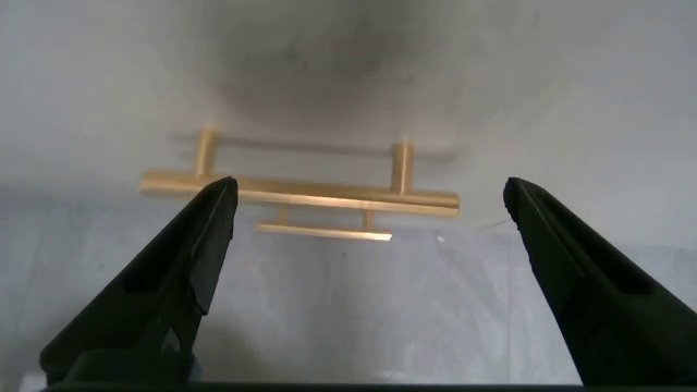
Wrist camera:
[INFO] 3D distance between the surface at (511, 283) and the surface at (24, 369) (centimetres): 77.7
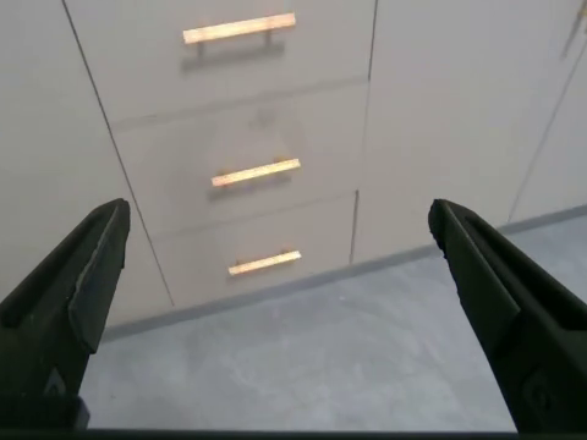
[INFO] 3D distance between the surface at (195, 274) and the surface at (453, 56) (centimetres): 64.2
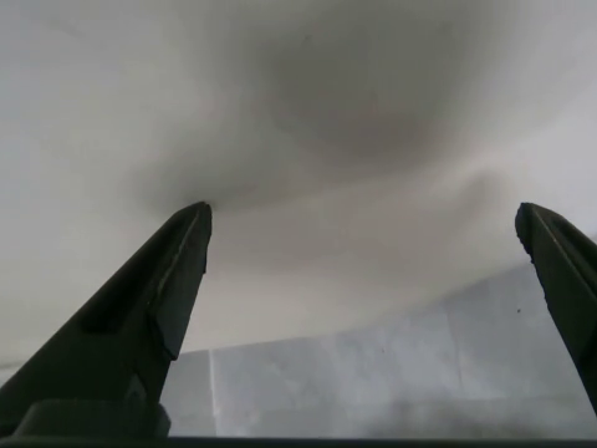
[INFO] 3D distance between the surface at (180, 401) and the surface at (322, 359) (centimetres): 30.8
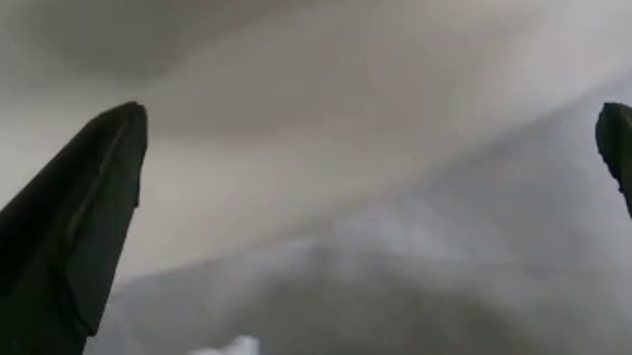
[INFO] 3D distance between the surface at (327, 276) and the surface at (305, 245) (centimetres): 4.9
